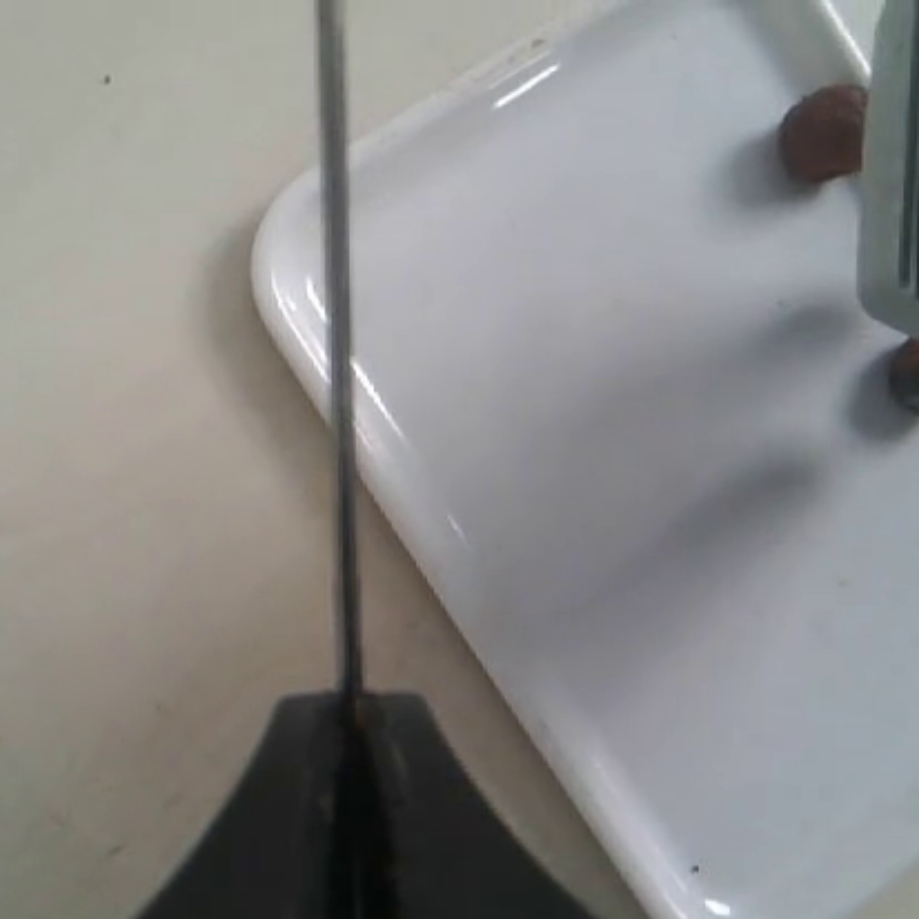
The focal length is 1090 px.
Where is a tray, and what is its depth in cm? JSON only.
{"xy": [750, 595], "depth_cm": 32.3}
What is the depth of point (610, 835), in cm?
30.8
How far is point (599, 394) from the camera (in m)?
0.32
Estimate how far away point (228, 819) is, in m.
0.09
